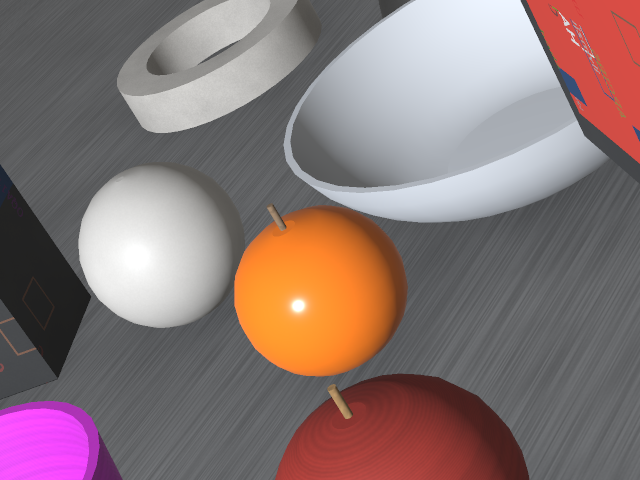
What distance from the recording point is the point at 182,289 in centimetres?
60.7

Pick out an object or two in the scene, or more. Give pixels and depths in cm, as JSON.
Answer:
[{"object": "bowl", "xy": [440, 117], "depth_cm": 66.5}, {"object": "ball", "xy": [161, 244], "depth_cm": 60.1}]

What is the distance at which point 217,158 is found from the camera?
0.766m

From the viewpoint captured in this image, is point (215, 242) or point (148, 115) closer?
point (215, 242)

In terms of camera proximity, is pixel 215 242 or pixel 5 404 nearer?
pixel 215 242

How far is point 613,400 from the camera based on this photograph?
18.68 inches

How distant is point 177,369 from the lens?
2.023ft

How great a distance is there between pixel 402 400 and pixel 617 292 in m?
0.133

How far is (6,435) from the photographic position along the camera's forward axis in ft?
1.438

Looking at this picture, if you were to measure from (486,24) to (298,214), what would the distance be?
17.5 centimetres

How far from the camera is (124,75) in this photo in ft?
2.807

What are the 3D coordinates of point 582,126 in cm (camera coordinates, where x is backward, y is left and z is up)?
(-39.4, -6.6, 2.8)

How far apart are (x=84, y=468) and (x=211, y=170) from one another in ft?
1.118

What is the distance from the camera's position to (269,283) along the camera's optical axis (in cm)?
52.9

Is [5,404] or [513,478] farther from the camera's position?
[5,404]

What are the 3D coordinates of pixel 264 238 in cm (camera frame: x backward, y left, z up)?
(-54.3, 1.9, 0.1)

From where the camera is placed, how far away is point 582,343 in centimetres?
50.5

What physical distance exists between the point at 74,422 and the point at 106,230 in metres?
0.197
